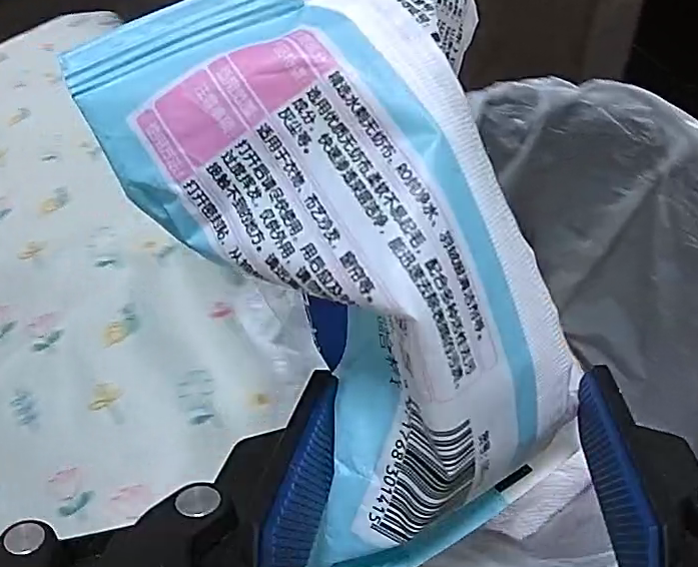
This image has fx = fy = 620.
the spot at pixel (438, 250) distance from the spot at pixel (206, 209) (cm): 3.5
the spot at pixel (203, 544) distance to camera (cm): 7.5
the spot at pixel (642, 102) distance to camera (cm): 28.7
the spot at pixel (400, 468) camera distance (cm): 10.8
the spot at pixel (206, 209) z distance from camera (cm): 8.9
